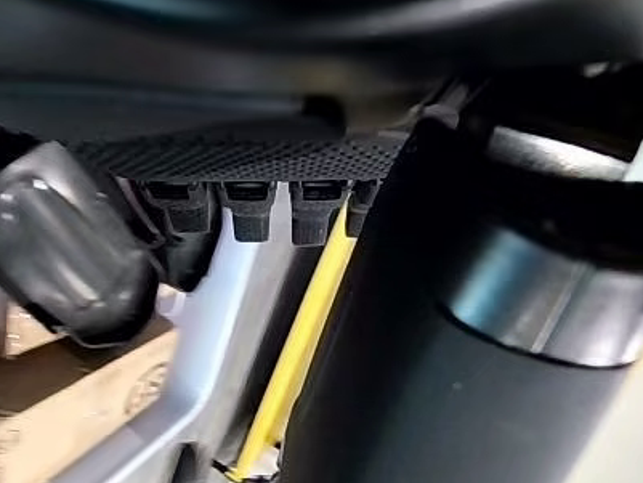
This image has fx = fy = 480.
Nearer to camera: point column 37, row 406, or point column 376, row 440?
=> Point column 376, row 440.
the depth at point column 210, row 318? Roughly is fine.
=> 0.69 meters.
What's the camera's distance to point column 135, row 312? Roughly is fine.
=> 0.56 meters.
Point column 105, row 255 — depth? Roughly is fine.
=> 0.47 meters.
